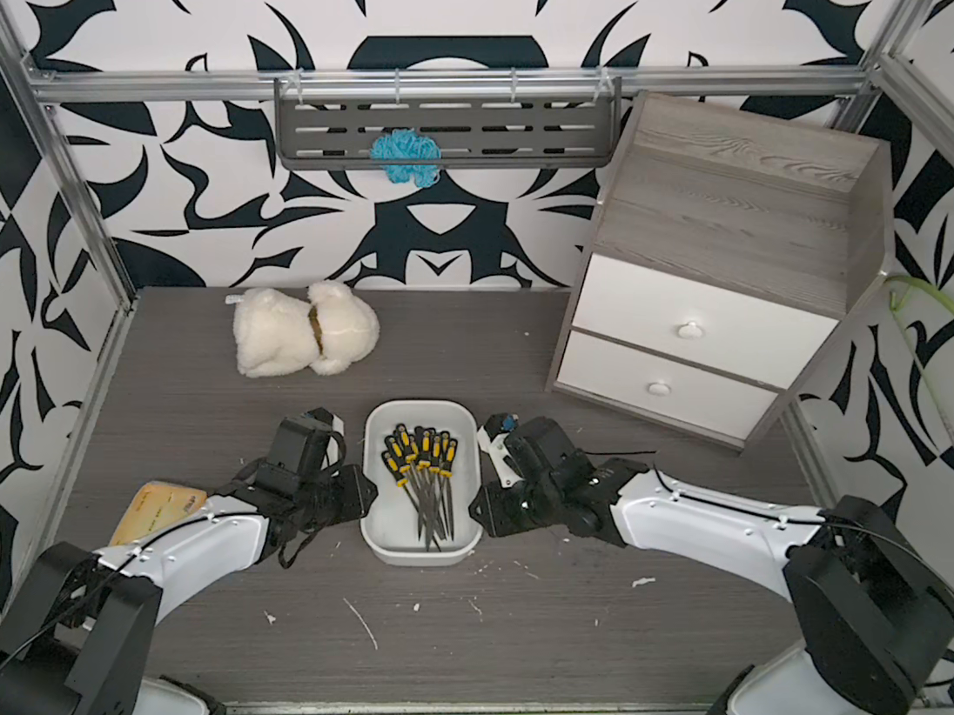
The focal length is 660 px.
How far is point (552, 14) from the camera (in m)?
0.882
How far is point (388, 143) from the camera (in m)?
0.923
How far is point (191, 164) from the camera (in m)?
1.057
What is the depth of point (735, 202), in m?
0.896
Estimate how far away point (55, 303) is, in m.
1.044
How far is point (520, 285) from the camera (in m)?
1.262
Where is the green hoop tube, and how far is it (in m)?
(901, 280), 0.873 m
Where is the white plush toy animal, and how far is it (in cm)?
(276, 333), 101.0 cm
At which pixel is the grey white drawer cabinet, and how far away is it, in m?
(725, 247), 0.844 m
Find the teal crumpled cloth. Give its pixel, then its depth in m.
(398, 143), 0.923 m
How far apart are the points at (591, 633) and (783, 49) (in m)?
0.848
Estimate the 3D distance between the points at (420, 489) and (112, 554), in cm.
52.6
